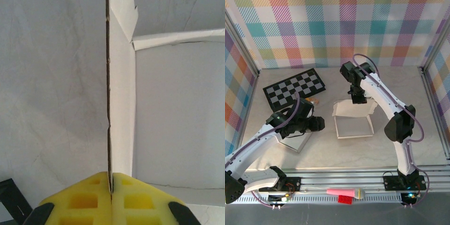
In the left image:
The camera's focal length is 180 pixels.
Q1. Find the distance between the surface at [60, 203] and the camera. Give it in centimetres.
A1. The surface at [60, 203] sits about 6.3 centimetres away.

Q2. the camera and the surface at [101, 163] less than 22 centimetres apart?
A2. No.

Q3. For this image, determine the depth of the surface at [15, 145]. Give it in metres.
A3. It's roughly 0.316 metres from the lens.

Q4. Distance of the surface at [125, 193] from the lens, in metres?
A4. About 0.070 metres.

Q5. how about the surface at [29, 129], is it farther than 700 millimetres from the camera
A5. No.

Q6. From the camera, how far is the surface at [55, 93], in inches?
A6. Roughly 10.6 inches from the viewpoint.

